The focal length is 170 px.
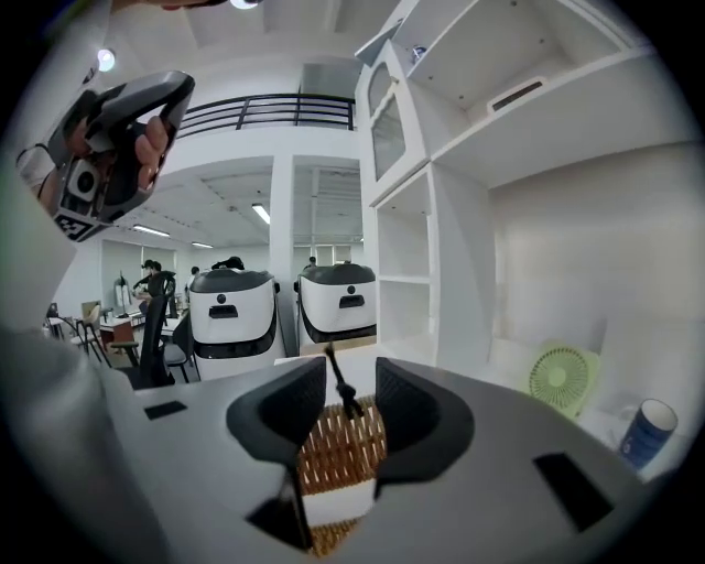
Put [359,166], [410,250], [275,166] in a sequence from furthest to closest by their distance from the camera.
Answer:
[359,166], [275,166], [410,250]

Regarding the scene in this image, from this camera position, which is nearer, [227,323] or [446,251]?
[446,251]

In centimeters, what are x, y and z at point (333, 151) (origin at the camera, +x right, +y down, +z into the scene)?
(-23.1, -146.5, 162.8)

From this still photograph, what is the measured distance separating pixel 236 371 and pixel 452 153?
1.276 metres

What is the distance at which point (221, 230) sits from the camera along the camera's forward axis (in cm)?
361.8

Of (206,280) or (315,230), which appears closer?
(206,280)

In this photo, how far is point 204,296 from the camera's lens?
2.373 ft

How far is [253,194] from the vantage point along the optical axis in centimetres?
256.3

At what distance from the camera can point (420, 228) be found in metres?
0.585

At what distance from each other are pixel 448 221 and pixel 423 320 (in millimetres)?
420

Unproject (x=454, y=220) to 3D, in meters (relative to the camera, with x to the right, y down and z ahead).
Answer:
(0.210, -0.122, 0.305)

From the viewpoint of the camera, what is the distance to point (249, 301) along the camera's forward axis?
83.9 centimetres

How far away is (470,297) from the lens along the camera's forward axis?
0.329m

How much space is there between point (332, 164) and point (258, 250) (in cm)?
328.3

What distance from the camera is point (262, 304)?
2.978 feet

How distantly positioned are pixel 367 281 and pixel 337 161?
5.218ft

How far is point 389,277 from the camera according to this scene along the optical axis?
1.622 feet
